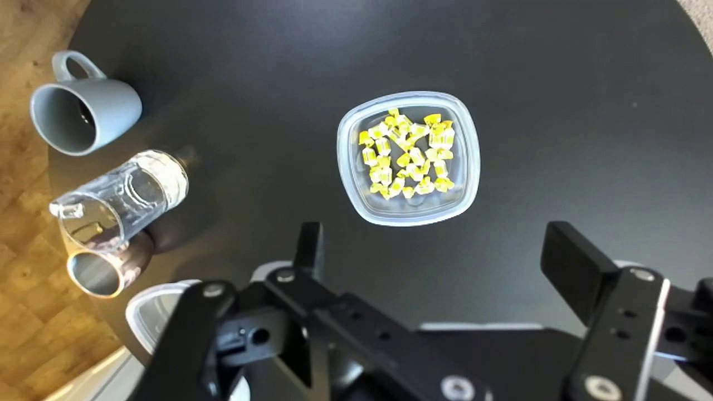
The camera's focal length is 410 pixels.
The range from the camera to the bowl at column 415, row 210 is 59.5 cm.
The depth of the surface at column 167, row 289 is 67.6 cm.
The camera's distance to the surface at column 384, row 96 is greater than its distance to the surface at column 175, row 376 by 45.8 cm.
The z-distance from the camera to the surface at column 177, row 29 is 54.6 cm.
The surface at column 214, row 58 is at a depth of 55.4 cm.
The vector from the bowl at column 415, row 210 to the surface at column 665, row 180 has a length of 32.3 cm.
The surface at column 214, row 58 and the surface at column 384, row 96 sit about 23.6 cm from each other.
